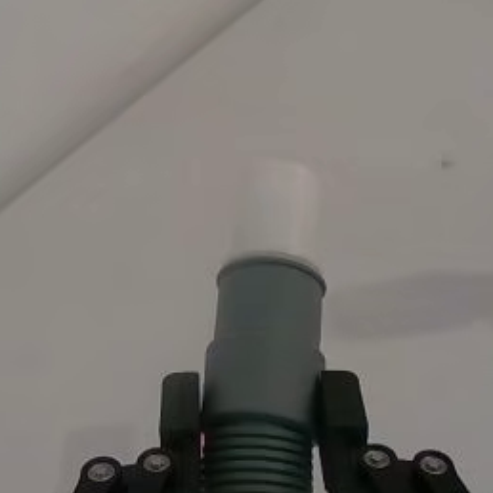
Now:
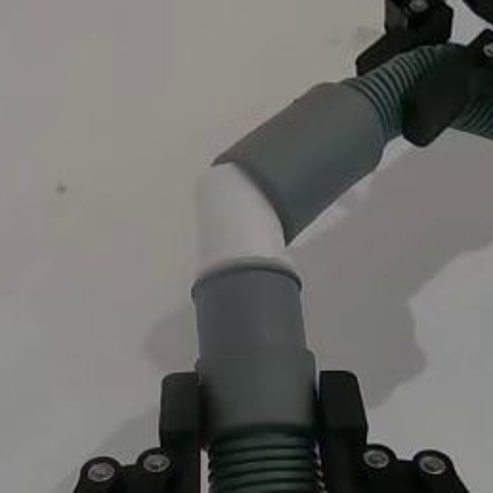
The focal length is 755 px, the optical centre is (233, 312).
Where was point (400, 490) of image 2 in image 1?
on the gripper
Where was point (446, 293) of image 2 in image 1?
out of view
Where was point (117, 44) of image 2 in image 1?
out of view
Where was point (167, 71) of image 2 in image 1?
out of view
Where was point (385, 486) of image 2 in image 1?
on the gripper
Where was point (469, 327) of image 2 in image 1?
out of view
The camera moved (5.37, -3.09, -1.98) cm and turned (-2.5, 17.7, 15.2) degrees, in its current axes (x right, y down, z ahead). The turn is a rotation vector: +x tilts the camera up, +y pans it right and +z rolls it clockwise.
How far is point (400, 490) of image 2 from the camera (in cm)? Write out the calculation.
In image 1: it moves with the camera, so can't triangulate
Depth ≈ 13.8 cm
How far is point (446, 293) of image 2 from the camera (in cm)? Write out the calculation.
In image 1: out of view, so can't triangulate
Depth ≈ 31.6 cm
